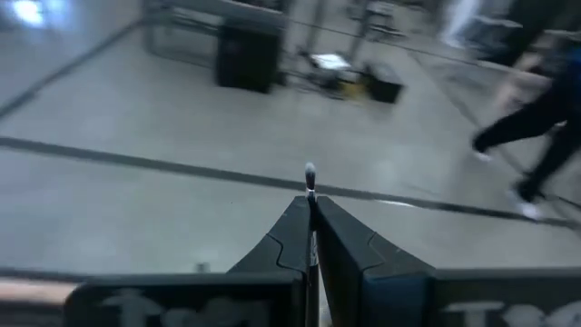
<question>Of pixel column 388, row 157 and pixel column 430, row 133, which sits deeper in the scene?</question>
<answer>Pixel column 430, row 133.</answer>
<question>what depth is pixel column 54, row 14 at
Answer in m.</question>
<answer>2.78 metres.</answer>
<question>Could you tell me how far apart pixel column 54, row 14 and pixel column 300, row 122 really are, in m?</question>
<answer>2.59 metres.</answer>
<question>What is the distance between the camera and pixel column 453, row 145, in m?</question>
<answer>2.54 metres.</answer>
<question>Report the depth value at pixel column 45, row 301. Answer in m.</question>
<answer>0.27 metres.</answer>
<question>Give me the range from the camera to pixel column 312, row 129. Answer in m.</question>
<answer>2.25 metres.</answer>
